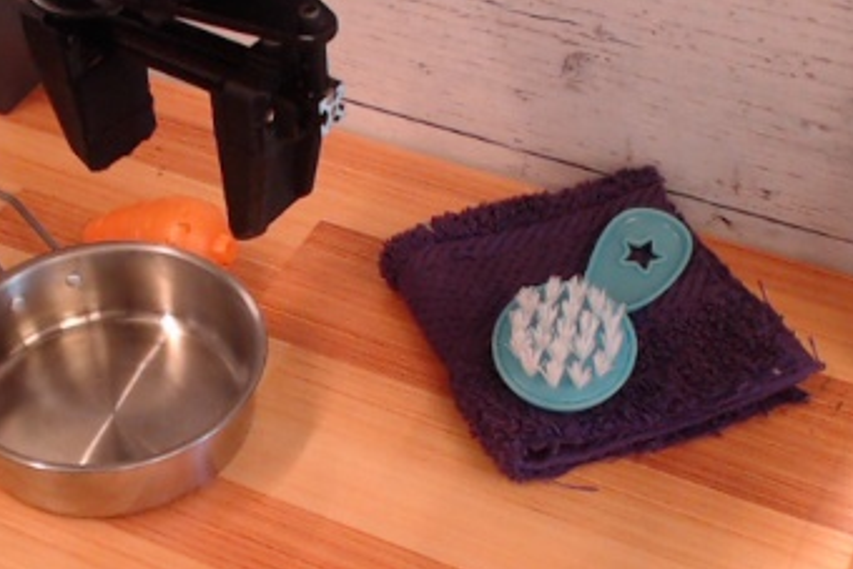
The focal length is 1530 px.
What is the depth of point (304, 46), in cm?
34.2
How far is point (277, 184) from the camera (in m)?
0.389
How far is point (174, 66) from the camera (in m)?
0.378
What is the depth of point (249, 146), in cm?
36.3
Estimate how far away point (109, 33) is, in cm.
38.7
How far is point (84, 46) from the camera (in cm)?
39.5
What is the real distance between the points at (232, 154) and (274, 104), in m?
0.020
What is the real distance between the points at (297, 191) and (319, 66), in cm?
5.3
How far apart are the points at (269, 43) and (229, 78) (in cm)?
1.3
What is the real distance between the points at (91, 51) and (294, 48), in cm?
6.9
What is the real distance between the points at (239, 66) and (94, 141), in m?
0.065
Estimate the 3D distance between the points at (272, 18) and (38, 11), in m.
0.072
